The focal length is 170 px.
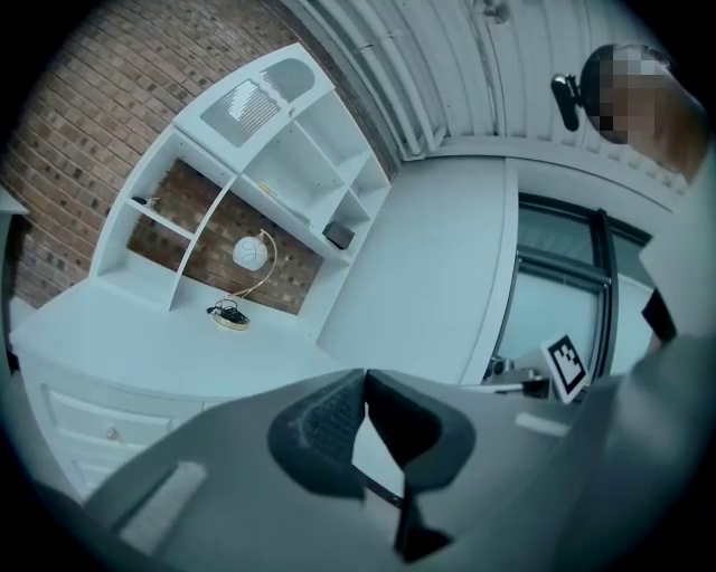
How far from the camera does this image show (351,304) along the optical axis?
4.049 ft

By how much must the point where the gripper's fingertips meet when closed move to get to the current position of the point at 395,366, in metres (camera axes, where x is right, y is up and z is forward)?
(0.189, -0.429, 0.816)

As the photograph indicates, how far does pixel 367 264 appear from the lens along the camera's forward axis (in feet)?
4.313

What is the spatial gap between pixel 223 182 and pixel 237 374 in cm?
67.8

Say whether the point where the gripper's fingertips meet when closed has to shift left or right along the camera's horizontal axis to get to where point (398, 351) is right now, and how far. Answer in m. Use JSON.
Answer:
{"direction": "right", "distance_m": 0.211}

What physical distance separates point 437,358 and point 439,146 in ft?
6.102

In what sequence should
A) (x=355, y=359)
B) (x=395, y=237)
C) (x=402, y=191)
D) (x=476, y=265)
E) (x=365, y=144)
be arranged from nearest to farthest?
(x=365, y=144), (x=476, y=265), (x=355, y=359), (x=395, y=237), (x=402, y=191)

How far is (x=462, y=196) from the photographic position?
3.728 ft

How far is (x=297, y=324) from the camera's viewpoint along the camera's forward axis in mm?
1011

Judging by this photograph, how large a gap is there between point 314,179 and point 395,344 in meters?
1.068

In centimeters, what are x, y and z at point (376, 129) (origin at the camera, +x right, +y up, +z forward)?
(13.2, 142.1, 121.0)

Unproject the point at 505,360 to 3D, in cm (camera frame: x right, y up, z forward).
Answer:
(17.5, -9.3, 16.0)

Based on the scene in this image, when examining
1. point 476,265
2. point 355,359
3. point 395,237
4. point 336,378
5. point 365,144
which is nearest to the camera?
point 336,378

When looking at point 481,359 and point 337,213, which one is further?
point 337,213

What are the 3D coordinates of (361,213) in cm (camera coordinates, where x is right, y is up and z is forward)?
(0.0, 44.2, 100.3)

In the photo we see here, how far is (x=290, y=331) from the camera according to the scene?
0.908m

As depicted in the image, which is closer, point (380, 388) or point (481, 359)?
point (380, 388)

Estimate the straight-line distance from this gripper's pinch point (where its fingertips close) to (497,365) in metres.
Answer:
0.180

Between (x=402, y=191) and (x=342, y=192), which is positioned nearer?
(x=342, y=192)

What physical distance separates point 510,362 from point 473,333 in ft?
2.591

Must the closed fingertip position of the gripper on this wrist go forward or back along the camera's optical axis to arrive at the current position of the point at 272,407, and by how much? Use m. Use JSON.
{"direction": "back", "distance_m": 0.063}

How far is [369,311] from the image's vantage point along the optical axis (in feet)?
3.759

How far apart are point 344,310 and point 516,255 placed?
1.375 metres

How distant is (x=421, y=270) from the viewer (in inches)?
42.55

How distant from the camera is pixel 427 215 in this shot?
1222 millimetres

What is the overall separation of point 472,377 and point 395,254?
92.8 centimetres

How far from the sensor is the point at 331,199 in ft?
2.657
